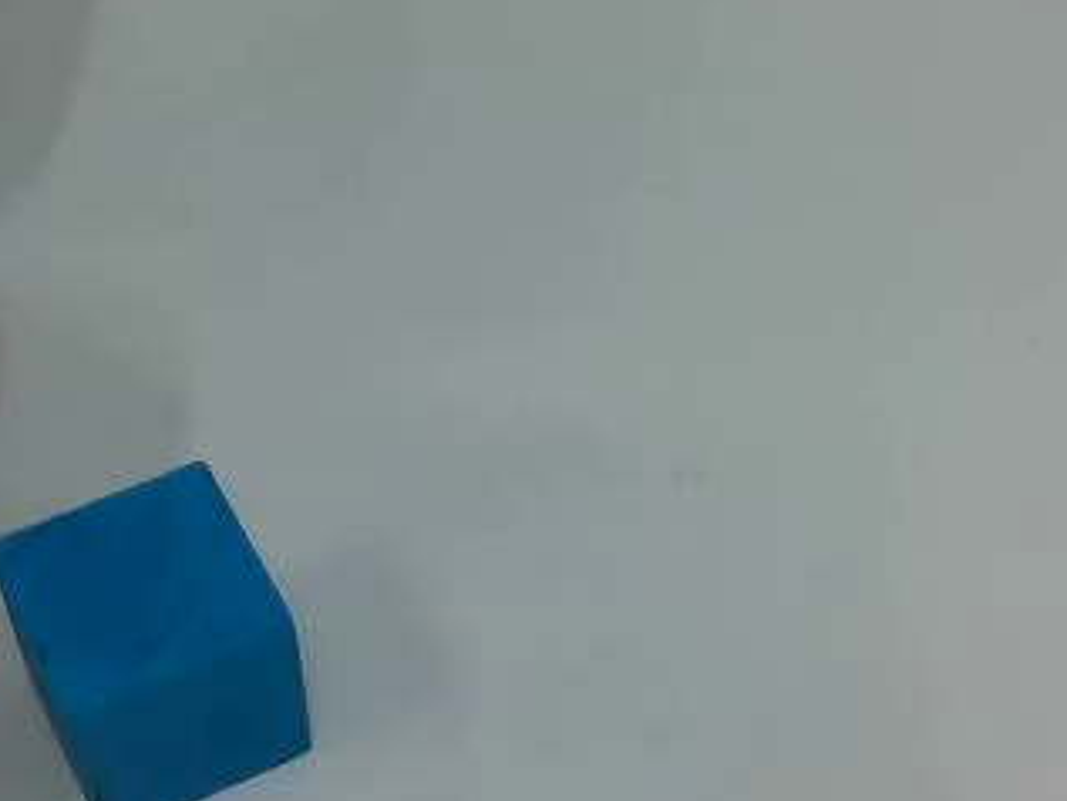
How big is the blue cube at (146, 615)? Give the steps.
Actual size ≈ 6.6 cm
Edge pixels: (97, 503), (221, 786)
Size in pixels = √((221 - 97)² + (786 - 503)²) = 309 px
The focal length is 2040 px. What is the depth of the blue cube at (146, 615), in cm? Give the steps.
Distance = focal length × actual size / size in pixels = 2040 × 6.6 / 309 = 43.6 cm
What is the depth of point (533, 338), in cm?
52.6
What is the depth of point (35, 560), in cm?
42.0
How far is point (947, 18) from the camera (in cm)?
60.5
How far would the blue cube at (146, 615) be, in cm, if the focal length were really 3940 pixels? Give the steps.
Distance = focal length × actual size / size in pixels = 3940 × 6.6 / 309 = 84.2 cm
